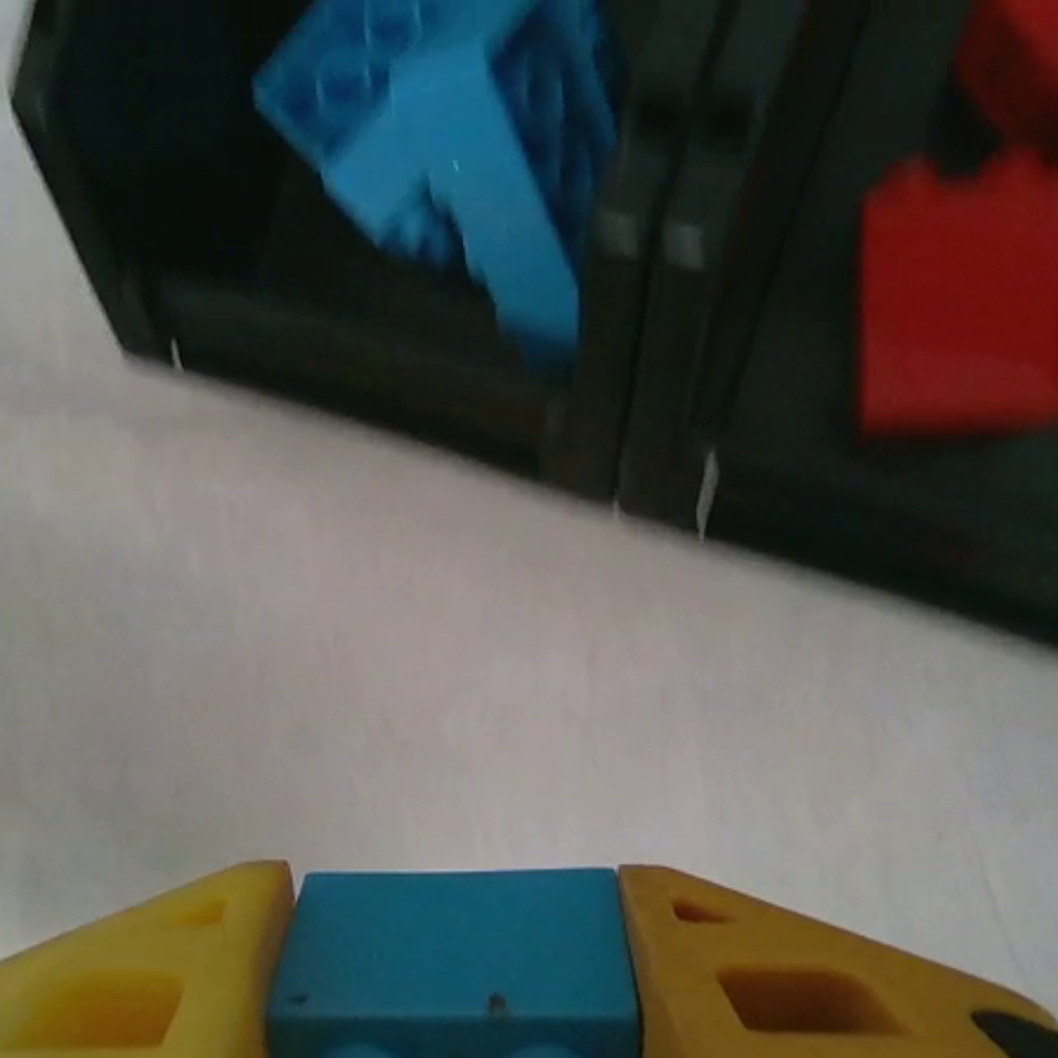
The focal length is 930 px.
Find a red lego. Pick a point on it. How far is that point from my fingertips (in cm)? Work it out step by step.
Where the fingertips would meet: pixel (452, 920), depth ≈ 9.3 cm
Red lego: pixel (964, 258), depth ≈ 15.4 cm
Forward = object depth - fingertip depth = 15.4 - 9.3 = 6.1 cm
Right of the fingertips ≈ 8.7 cm
Down from the fingertips ≈ -8.7 cm
Total distance = sqrt(forward^2 + right^2 + down^2) = sqrt(6.1^2 + 8.7^2 + (-8.7)^2) = 13.7 cm
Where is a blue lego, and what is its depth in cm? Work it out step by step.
Location: (440, 1002)
Edge pixels: (270, 1001), (636, 1001)
Size in pixels = 636 - 270 = 366 px
True size ≈ 2.8 cm
Depth = focal length * true size / size in pixels = 930 * 2.8 / 366 = 7.1 cm
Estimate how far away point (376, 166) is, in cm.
19.0
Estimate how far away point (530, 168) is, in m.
0.156
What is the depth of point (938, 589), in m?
0.157
